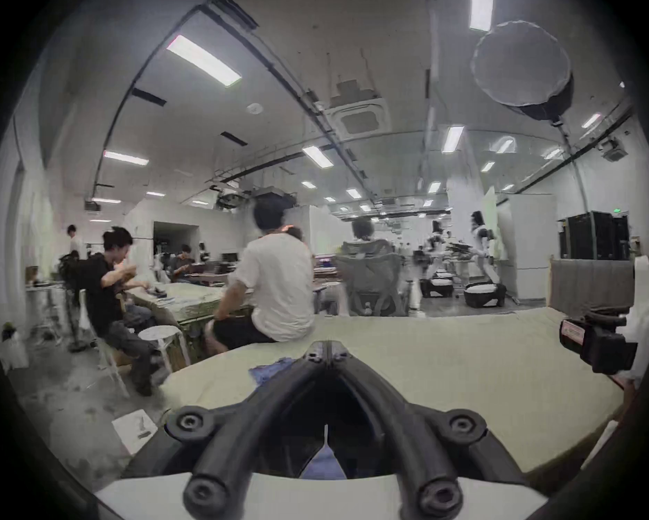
Along the viewing direction, how far away is point (308, 325)? Tell me briefly.
The camera sees point (308, 325) at a depth of 1.14 m.
Along the viewing direction, how far away is point (297, 156)? Tell me briefly.
The camera sees point (297, 156) at a depth of 4.78 m.
Along the viewing direction, how far away is point (310, 154)? Tell me briefly.
The camera sees point (310, 154) at a depth of 4.23 m.
Along the viewing direction, how far away is point (341, 275)? Tell me briefly.
The camera sees point (341, 275) at a depth of 1.50 m.
Along the viewing direction, how far away is point (380, 267)? Tell me briefly.
The camera sees point (380, 267) at a depth of 1.32 m.
Along the viewing direction, how far away is point (415, 336)? Tell me briefly.
The camera sees point (415, 336) at a depth of 0.92 m.
How far do you reckon point (310, 154) is from point (341, 275)? Tell me briefly.
A string stretched from point (310, 154) to point (341, 275) would measure 3.81 m.
